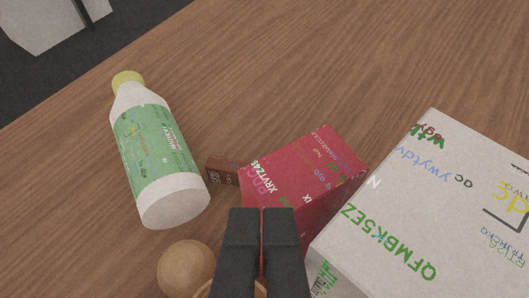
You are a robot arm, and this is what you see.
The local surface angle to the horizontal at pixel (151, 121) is 18 degrees.
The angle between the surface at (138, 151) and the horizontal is 21 degrees.
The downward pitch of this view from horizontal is 56 degrees.
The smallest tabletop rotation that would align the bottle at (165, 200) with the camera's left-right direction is 62 degrees.
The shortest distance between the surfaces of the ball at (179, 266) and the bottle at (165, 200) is 2.2 centimeters.
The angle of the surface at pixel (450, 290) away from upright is 90 degrees.
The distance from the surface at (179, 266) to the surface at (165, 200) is 4.6 centimeters.
